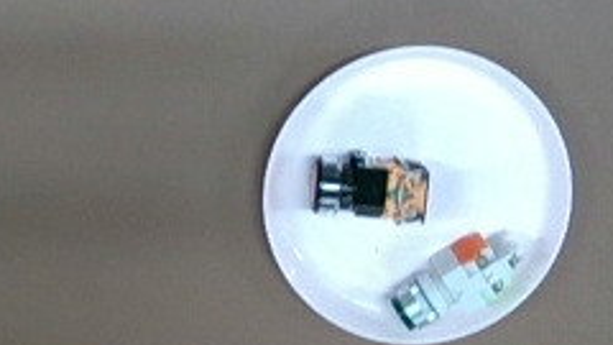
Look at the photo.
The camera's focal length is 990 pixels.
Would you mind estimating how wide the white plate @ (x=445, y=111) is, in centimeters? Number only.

18.5

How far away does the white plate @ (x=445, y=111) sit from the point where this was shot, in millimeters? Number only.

592

